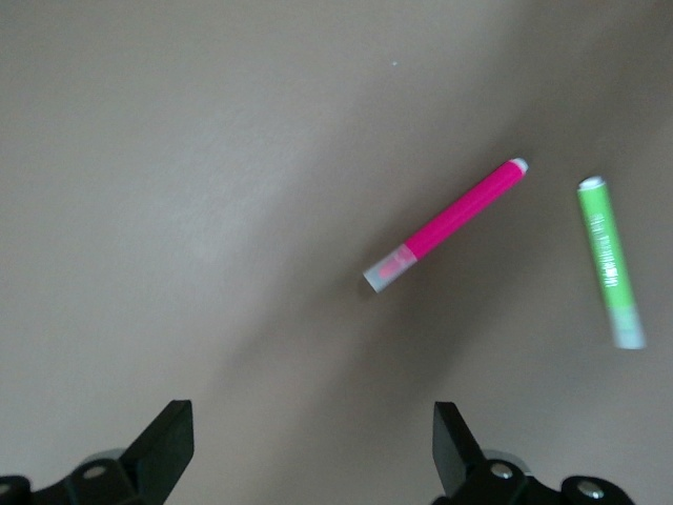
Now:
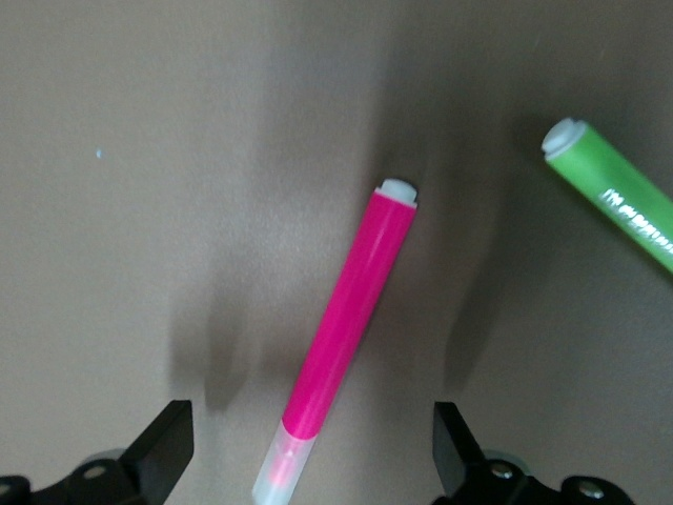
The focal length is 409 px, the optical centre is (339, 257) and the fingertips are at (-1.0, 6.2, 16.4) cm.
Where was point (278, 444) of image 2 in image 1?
[396, 254]
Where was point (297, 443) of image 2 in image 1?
[409, 256]
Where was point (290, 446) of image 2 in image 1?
[404, 257]
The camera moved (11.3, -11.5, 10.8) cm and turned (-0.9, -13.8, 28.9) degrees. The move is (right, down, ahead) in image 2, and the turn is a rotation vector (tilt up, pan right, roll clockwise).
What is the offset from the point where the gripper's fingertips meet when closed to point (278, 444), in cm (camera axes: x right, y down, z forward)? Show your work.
Match in image 1: (396, 254)
Lens distortion: small
Corrected for the turn = (396, 254) rotated by (0.9, 13.8, -28.9) degrees = (487, 193)
Parallax in y = 193 − 444 = -251 px
Pixels from centre = 193 − 257 = -64 px
Depth = (focal length × move down − pixels from centre × move ahead) ÷ parallax = (409 × (-11.5) − (-64) × 10.8) ÷ (-251) = (-4703.5 − (-691.2)) ÷ (-251) = -4012.3 ÷ (-251) = 16.0 cm
Right of the camera = (x − centre x) × depth ÷ focal length = (278 − 339) × 16.0 ÷ 409 = -2.4 cm
Down from the camera = (y − centre y) × depth ÷ focal length = (444 − 257) × 16.0 ÷ 409 = 7.3 cm
Offset = (right, down, depth) − fingertips = (-2.4, 7.3, 16.0) − (-1.0, 6.2, 16.4) = (-1.4, 1.1, -0.4) cm
Is that point where the fingertips would close? maybe
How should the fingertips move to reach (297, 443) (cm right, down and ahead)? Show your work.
Match in image 1: (409, 256)
Lens distortion: small
Corrected for the turn = (409, 256) rotated by (0.9, 13.8, -28.9) degrees = (501, 188)
Parallax in y = 188 − 443 = -255 px
Pixels from centre = 188 − 257 = -69 px
Depth = (focal length × move down − pixels from centre × move ahead) ÷ parallax = (409 × (-11.5) − (-69) × 10.8) ÷ (-255) = (-4703.5 − (-745.2)) ÷ (-255) = -3958.3 ÷ (-255) = 15.5 cm
Right of the camera = (x − centre x) × depth ÷ focal length = (297 − 339) × 15.5 ÷ 409 = -1.6 cm
Down from the camera = (y − centre y) × depth ÷ focal length = (443 − 257) × 15.5 ÷ 409 = 7.0 cm
Offset = (right, down, depth) − fingertips = (-1.6, 7.0, 15.5) − (-1.0, 6.2, 16.4) = (-0.6, 0.8, -0.9) cm
Is that point where the fingertips would close? yes
